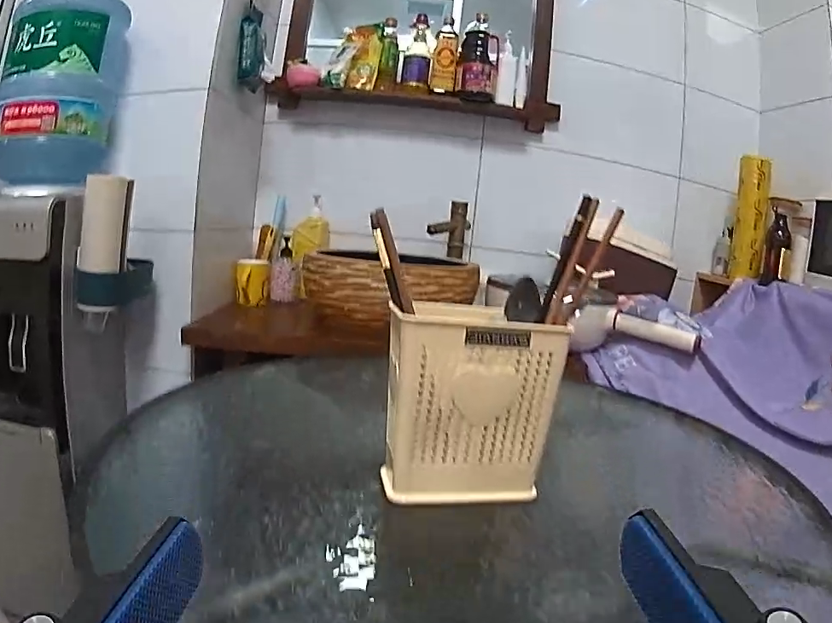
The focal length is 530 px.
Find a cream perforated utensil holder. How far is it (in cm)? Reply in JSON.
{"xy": [473, 376], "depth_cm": 40.0}
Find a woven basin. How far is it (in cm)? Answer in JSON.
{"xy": [345, 284], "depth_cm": 99.1}
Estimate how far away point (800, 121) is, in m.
1.067
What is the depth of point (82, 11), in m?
0.637
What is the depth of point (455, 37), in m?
1.152
